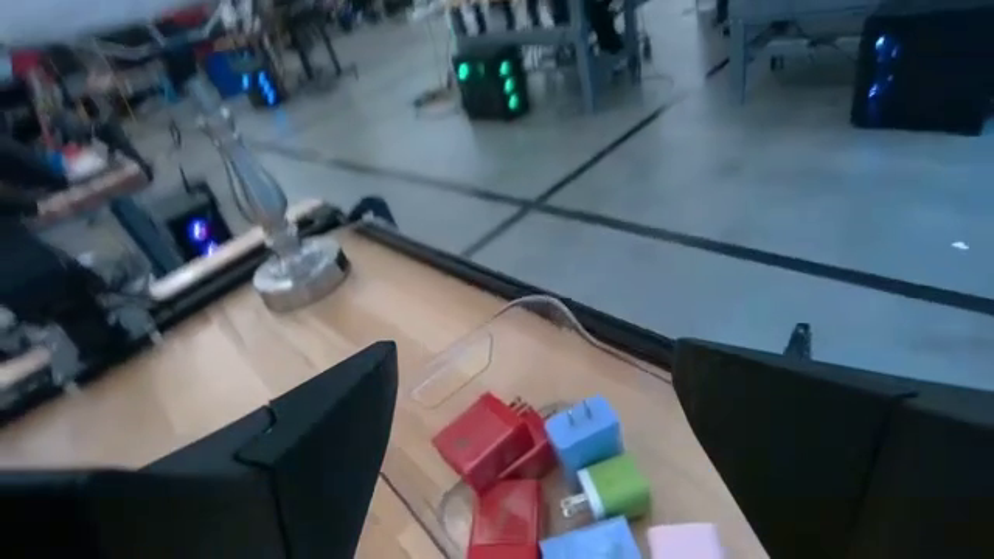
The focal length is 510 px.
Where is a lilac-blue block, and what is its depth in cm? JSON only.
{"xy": [581, 427], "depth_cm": 33.3}
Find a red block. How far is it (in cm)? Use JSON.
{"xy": [505, 534], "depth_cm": 31.2}
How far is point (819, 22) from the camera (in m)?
2.508
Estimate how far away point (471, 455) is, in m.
0.341
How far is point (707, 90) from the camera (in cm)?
313.6
